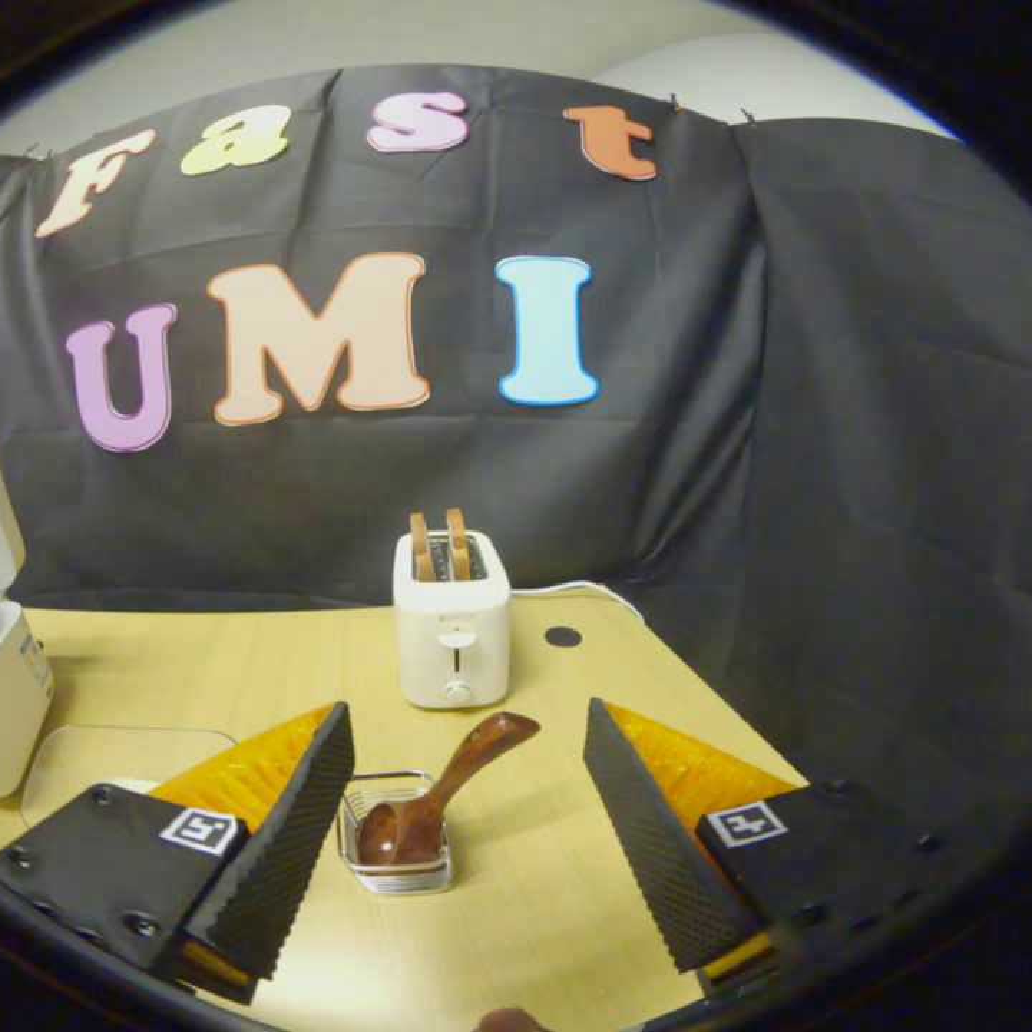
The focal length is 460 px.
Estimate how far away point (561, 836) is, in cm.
31.9
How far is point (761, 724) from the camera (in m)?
0.765
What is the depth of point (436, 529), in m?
0.849
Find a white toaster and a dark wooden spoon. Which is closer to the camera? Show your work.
White toaster: at (447, 607), depth ≈ 45.8 cm
Dark wooden spoon: at (403, 826), depth ≈ 25.8 cm
Compare the depths: 25.8 < 45.8
Closer to the camera: dark wooden spoon
